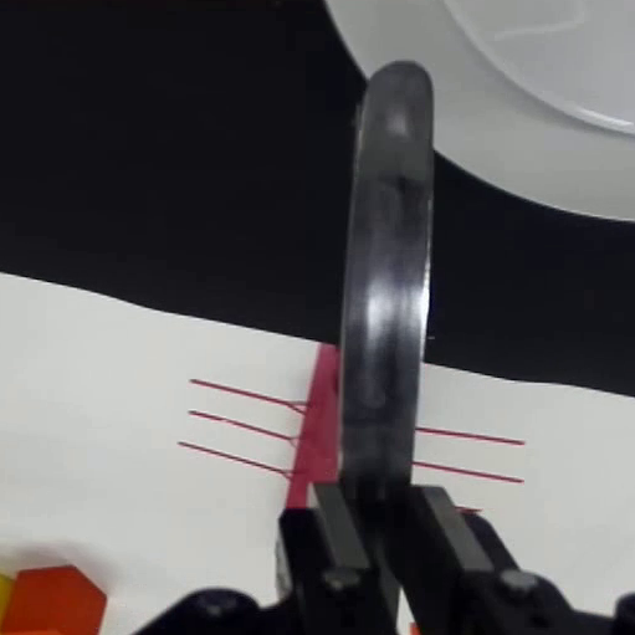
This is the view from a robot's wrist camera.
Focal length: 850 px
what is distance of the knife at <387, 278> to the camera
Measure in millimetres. 158 millimetres
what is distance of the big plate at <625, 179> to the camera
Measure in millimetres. 271 millimetres
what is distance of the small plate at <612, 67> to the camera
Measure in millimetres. 242 millimetres
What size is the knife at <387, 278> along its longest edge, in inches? 3.1 inches
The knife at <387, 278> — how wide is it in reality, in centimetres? 1.6 centimetres
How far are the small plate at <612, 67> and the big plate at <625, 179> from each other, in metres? 0.041 metres
